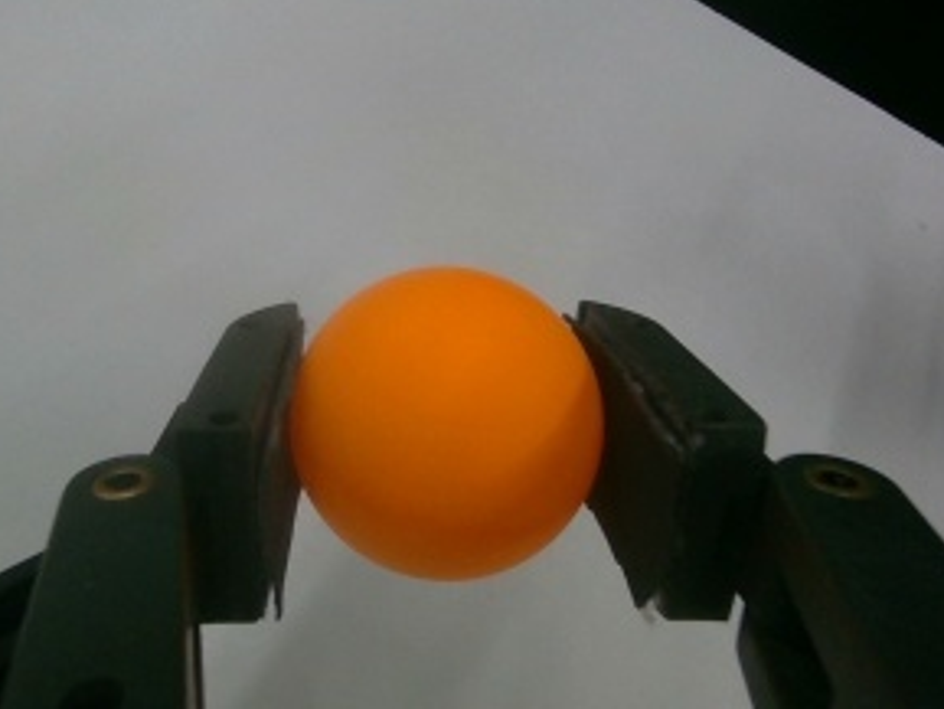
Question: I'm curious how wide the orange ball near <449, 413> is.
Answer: approximately 3.3 centimeters

